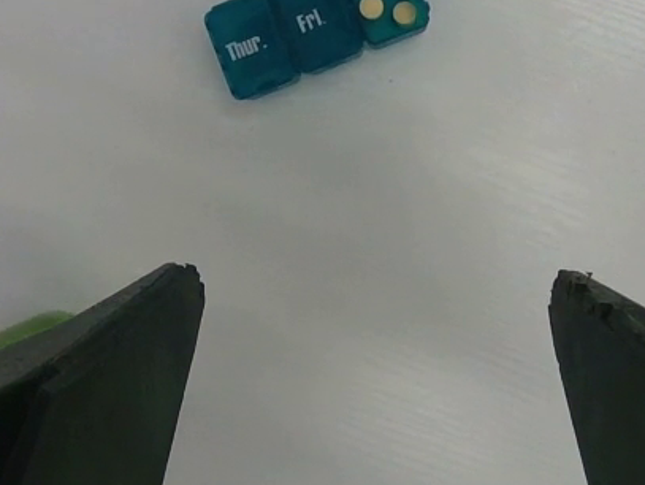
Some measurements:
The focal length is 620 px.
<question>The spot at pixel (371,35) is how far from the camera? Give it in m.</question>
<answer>Around 0.246 m.</answer>
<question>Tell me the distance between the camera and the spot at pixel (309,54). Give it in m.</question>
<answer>Around 0.249 m.</answer>
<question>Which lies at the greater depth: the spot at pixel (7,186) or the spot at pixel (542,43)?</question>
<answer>The spot at pixel (7,186).</answer>
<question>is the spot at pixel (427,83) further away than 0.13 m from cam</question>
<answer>Yes.</answer>
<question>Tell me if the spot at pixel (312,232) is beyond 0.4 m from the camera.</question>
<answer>No.</answer>
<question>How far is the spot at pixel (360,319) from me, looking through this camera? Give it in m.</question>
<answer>Around 0.284 m.</answer>
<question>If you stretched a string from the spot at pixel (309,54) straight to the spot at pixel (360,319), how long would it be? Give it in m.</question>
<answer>Around 0.118 m.</answer>
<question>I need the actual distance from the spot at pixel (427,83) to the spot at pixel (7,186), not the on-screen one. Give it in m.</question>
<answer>Around 0.196 m.</answer>
